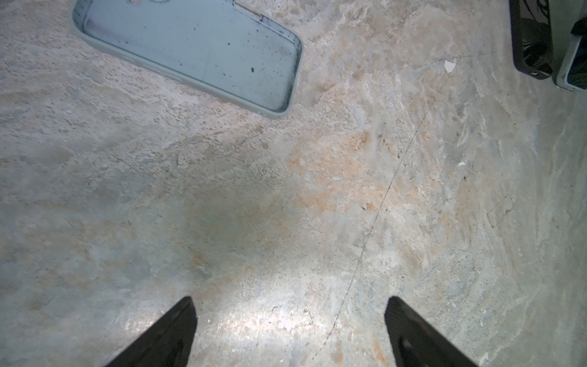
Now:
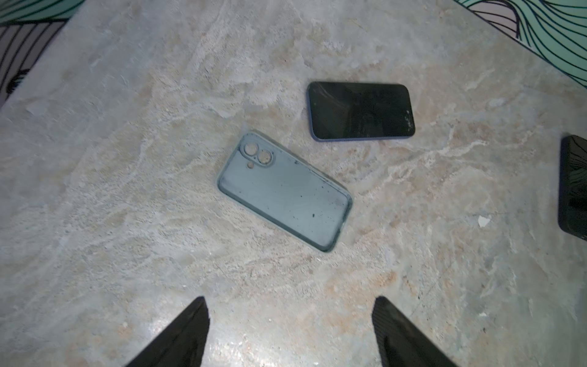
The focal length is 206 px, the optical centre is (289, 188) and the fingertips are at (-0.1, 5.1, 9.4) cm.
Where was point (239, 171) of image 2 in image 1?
[115, 10]
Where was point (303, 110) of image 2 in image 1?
out of view
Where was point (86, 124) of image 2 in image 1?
out of view
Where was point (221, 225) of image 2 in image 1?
[107, 96]
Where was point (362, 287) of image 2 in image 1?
[334, 155]
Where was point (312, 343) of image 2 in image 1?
[286, 232]
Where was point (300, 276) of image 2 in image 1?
[252, 153]
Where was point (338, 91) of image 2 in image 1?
out of view
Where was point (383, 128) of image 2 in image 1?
out of view
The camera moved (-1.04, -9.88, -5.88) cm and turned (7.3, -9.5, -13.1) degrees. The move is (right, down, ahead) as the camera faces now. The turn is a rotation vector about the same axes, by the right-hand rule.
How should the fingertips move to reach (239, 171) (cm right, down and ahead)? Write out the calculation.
In image 1: (115, 10)
Lens distortion: small
With the camera's turn undone = (115, 10) rotated by (-7.3, 9.5, 13.1) degrees = (212, 41)
Disparity in y = 41 - 171 = -130 px
Pixels from centre = 41 - 188 = -147 px
Depth = (focal length · move down - pixels from centre · move ahead) / disparity = (206 · (-9.88) - (-147) · (-5.88)) / (-130) = (-2035.28 - 864.36) / (-130) = -2899.64 / (-130) = 22.3 cm
Right of the camera = (x - centre x) · depth / focal length = (239 - 289) · 22.3 / 206 = -5.4 cm
Down from the camera = (y - centre y) · depth / focal length = (171 - 188) · 22.3 / 206 = -1.8 cm
From the fingertips = (right, down, depth) - fingertips = (-5.4, -1.8, 22.3) - (-0.1, 5.1, 9.4) = (-5.3, -6.9, 12.9) cm
Between the fingers? no
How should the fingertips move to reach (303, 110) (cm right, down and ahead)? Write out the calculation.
In image 1: out of view, so can't triangulate
Depth by eye ≈ 26.1 cm
Right of the camera ≈ 1.8 cm
Down from the camera ≈ -9.3 cm
From the fingertips = (right, down, depth) - fingertips = (1.8, -9.3, 26.1) - (-0.1, 5.1, 9.4) = (1.9, -14.4, 16.7) cm
Between the fingers? no
